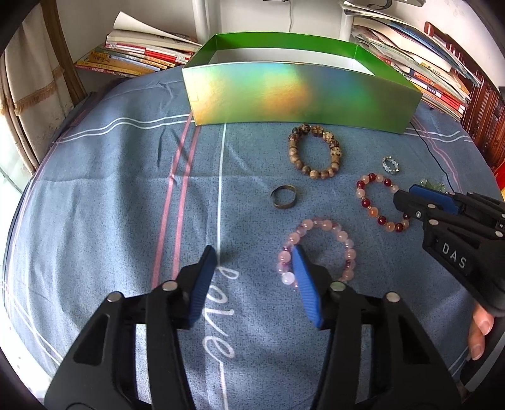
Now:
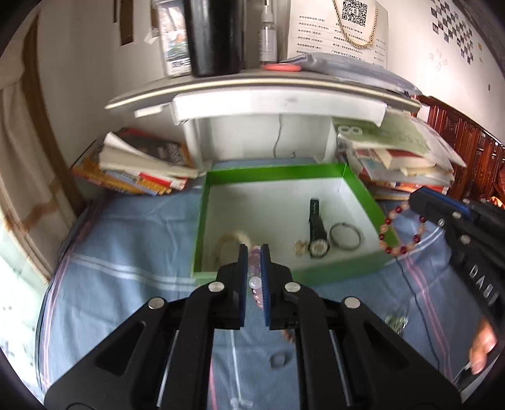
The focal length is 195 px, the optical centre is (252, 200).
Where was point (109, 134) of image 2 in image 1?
[119, 14]
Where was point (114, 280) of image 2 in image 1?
[98, 138]
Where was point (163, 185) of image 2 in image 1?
[168, 60]
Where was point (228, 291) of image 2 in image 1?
on the gripper
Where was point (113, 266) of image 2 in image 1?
[100, 128]
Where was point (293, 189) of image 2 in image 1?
[302, 58]
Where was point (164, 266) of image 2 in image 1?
[155, 113]
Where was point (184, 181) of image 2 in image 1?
[189, 56]
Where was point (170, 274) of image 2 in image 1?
[160, 116]
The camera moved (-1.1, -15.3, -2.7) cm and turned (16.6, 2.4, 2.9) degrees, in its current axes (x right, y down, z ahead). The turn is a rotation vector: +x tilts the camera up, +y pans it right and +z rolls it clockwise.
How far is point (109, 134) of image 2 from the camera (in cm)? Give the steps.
Match in image 1: (119, 14)
Lens distortion: too large to triangulate
Estimated depth ~ 26.3 cm
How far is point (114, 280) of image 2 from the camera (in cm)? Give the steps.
Match in image 1: (98, 138)
Lens distortion: too large to triangulate
Estimated depth ~ 24.6 cm
